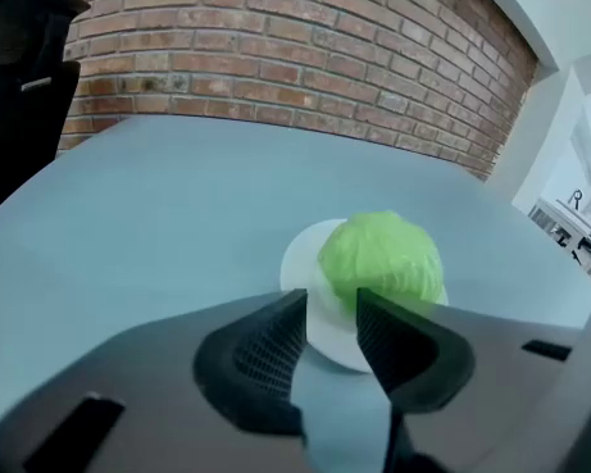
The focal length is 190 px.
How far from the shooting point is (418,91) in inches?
16.46

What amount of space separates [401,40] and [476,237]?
56.9cm

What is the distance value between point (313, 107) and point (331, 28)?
0.729 feet

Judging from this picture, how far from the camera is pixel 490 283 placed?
0.170 metres

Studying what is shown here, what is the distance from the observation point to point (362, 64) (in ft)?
1.226

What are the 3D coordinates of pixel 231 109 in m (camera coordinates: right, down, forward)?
(-0.190, -0.337, 0.454)

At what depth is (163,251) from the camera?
6.46 inches

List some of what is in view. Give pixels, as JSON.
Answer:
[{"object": "vegetable", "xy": [382, 254]}]

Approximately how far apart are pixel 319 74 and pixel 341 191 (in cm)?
37.7

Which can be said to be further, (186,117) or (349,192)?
(186,117)

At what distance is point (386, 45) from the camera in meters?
0.328

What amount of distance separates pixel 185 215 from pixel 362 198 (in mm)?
239

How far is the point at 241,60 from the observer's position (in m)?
0.364

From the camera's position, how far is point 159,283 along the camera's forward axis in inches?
5.59

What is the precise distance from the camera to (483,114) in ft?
1.475

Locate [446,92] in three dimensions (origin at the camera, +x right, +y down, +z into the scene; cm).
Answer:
(50.8, -47.9, 40.9)

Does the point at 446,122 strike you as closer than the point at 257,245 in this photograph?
No

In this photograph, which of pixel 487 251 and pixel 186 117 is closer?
pixel 487 251
